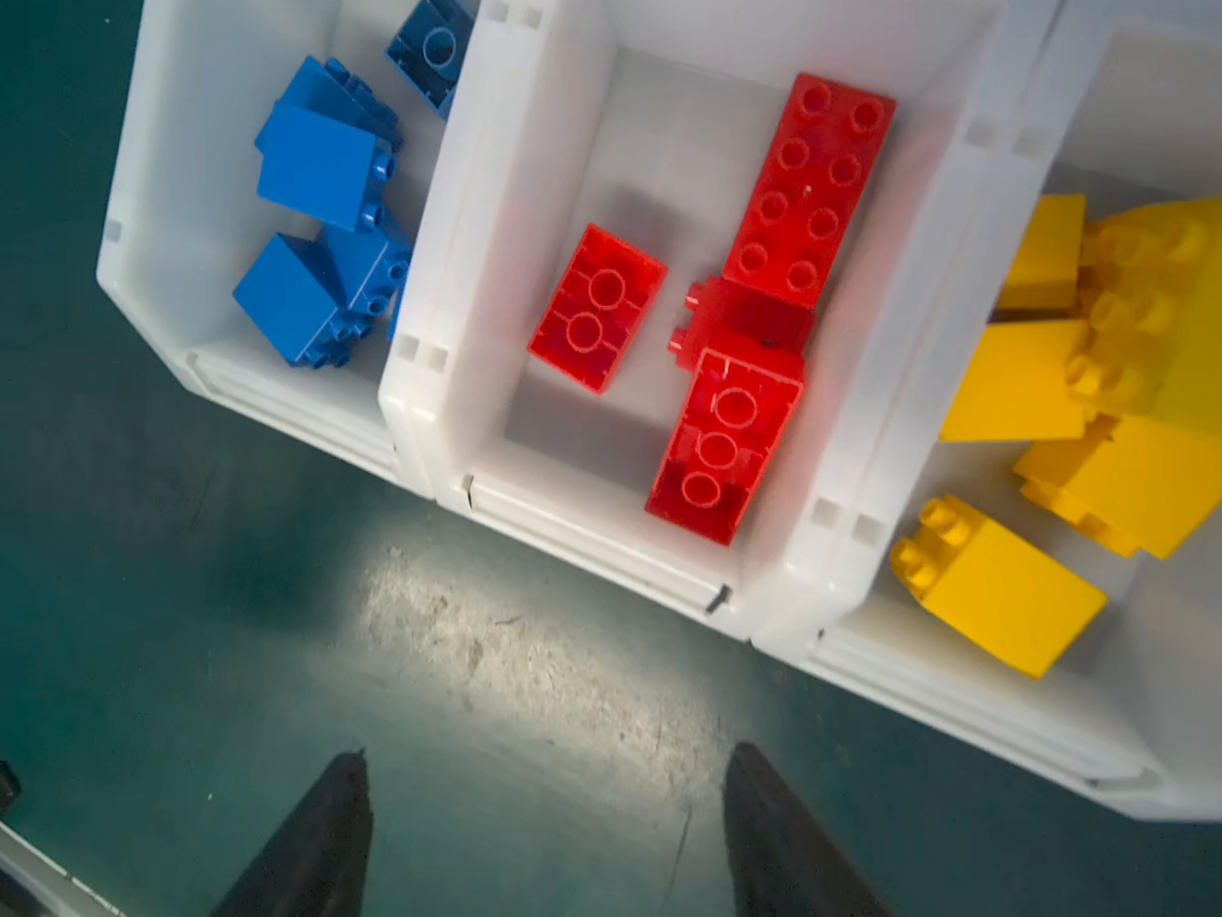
Q: Measure the width of the yellow lego near (986, 581) from the image. (Unit: centimetres)
A: That'd be about 3.1 cm.
Q: Which one is less deep in the scene, the yellow lego near (986, 581) or the blue brick near (428, 48)?
A: The yellow lego, by the look of it.
Q: Tell me the distance from the viewpoint to the small yellow brick near (1011, 405). (Unit: centimetres)
A: 18.0 cm from the camera.
